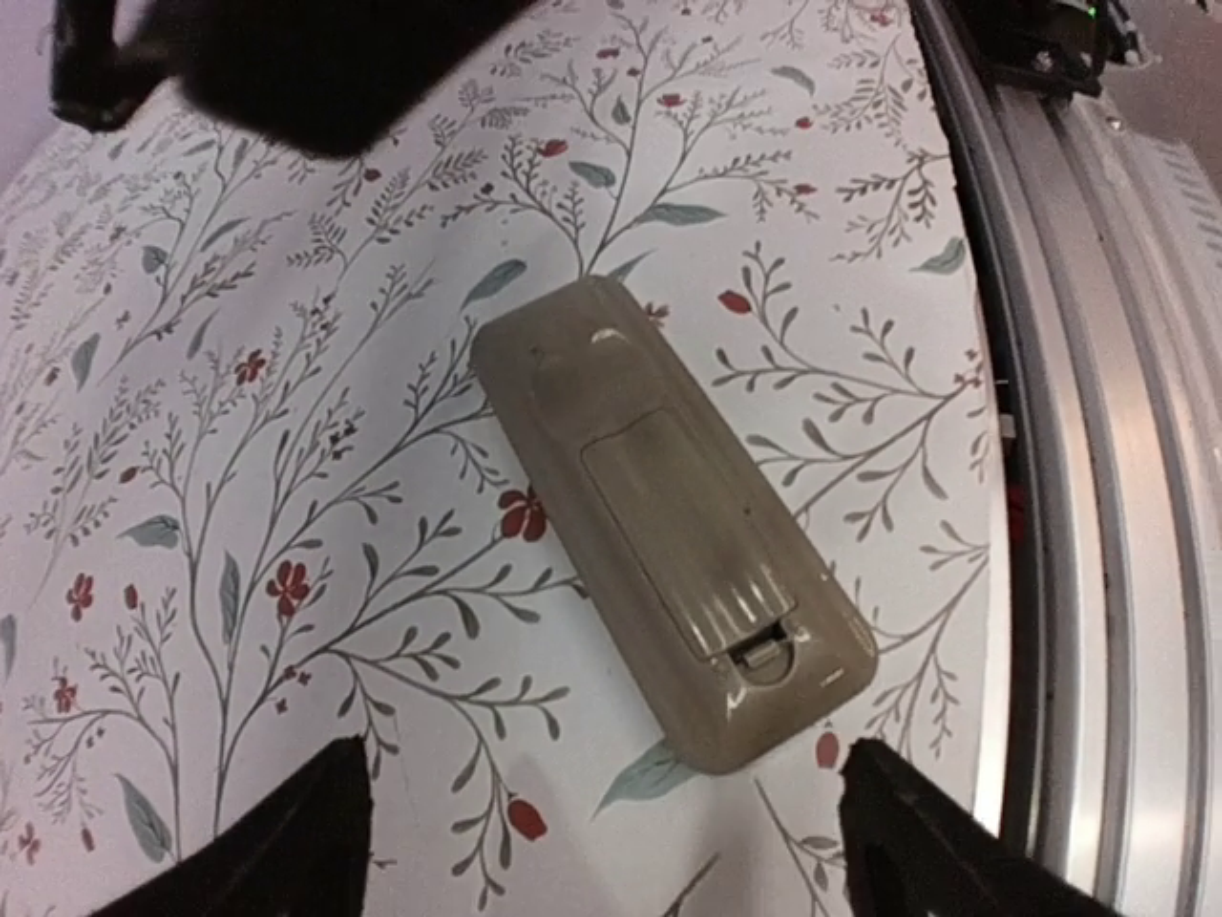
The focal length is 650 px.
Operator: please estimate depth for the grey-tan battery cover
1. 12 cm
2. 23 cm
Robot: 1. 12 cm
Operator: What does the grey-tan battery cover measure across?
1. 2 cm
2. 5 cm
Robot: 2. 5 cm
